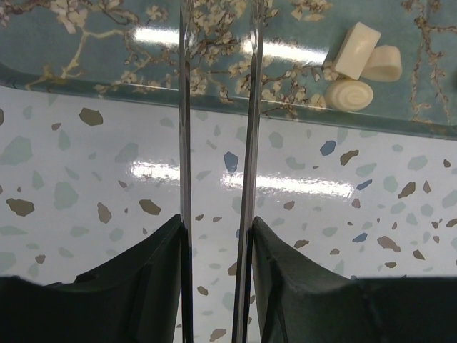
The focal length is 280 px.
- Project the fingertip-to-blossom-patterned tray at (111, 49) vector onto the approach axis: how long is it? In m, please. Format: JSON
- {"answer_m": 0.131}
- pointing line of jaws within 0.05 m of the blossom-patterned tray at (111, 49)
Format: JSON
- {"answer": false}
